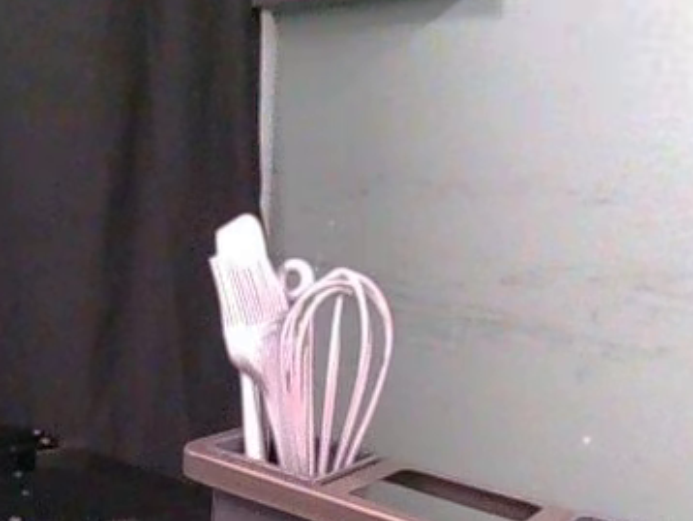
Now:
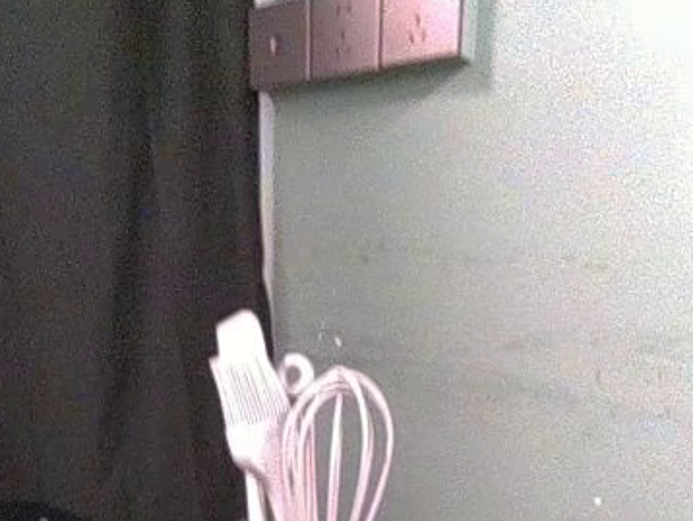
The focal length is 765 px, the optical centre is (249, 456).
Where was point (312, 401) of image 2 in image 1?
[312, 300]
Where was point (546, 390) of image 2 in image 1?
[541, 326]
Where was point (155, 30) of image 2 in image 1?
out of view
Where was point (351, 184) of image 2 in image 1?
[353, 110]
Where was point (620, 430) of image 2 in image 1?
[612, 368]
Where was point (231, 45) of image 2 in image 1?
out of view
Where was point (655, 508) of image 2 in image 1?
[641, 446]
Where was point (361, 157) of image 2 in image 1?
[364, 82]
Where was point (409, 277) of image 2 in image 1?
[408, 208]
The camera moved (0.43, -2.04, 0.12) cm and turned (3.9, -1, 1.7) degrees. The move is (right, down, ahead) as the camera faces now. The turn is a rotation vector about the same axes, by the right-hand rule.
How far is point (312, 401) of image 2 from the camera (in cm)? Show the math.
In image 1: (312, 300)
Lens distortion: small
Corrected for the turn = (312, 300) rotated by (-3.9, 1, -1.7) degrees = (321, 351)
Shift in y = 351 - 401 = -50 px
Pixels from centre = 351 - 456 = -105 px
Depth = (focal length * move down - pixels from centre * move ahead) / shift = (765 * (-2.04) - (-105) * 0.12) / (-50) = (-1560.6 - (-12.6)) / (-50) = -1548 / (-50) = 31.0 cm
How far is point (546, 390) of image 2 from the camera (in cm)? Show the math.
In image 1: (541, 326)
Lens distortion: small
Corrected for the turn = (541, 326) rotated by (-3.9, 1, -1.7) degrees = (550, 370)
Shift in y = 370 - 390 = -20 px
Pixels from centre = 370 - 456 = -86 px
Depth = (focal length * move down - pixels from centre * move ahead) / shift = (765 * (-2.04) - (-86) * 0.12) / (-20) = (-1560.6 - (-10.32)) / (-20) = -1550.28 / (-20) = 77.5 cm
